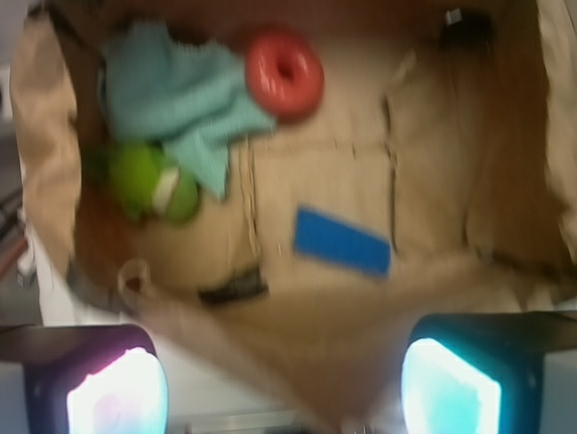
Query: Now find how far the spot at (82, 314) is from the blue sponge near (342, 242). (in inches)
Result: ~7.8 in
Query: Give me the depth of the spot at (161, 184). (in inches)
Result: ~8.7 in
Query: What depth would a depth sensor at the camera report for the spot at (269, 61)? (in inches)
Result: ~8.7 in
